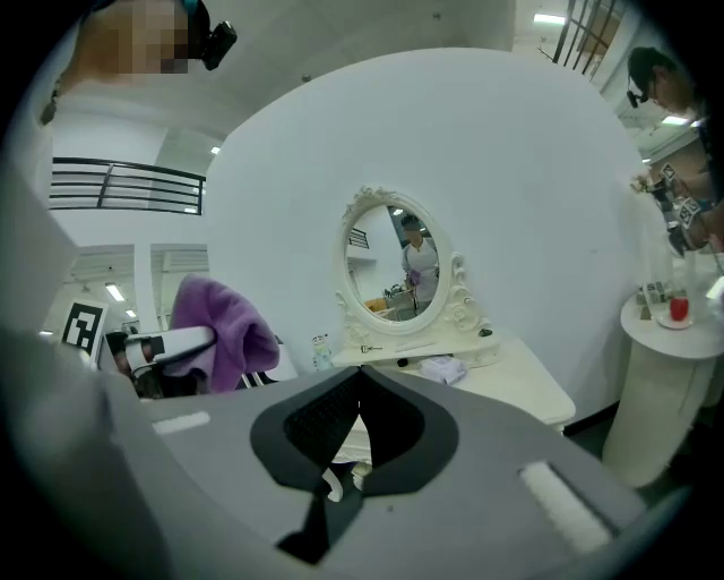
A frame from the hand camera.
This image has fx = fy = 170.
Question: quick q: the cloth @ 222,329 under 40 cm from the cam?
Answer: Yep.

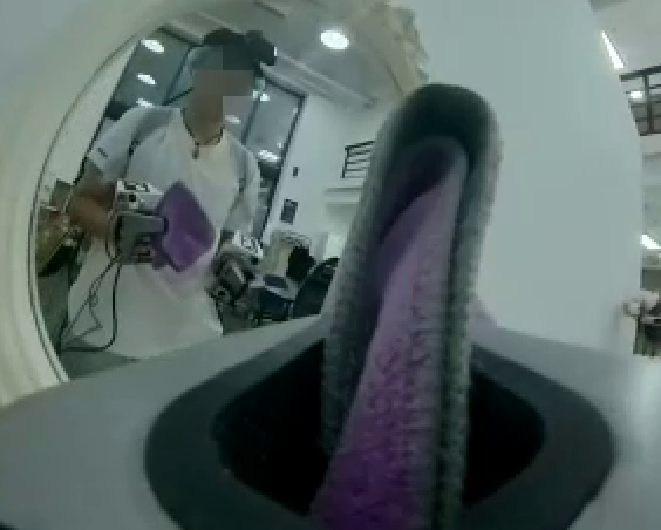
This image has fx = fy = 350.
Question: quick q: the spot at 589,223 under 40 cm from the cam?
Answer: Nope.

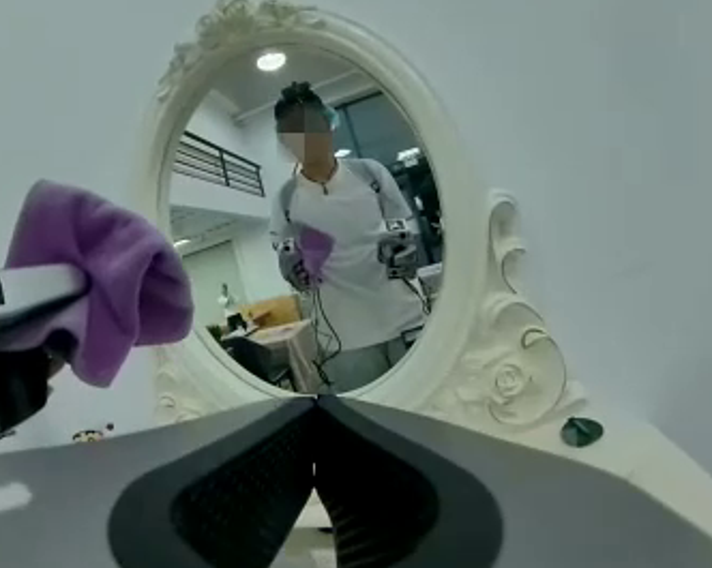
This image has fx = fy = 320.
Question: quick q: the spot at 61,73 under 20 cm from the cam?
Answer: Nope.

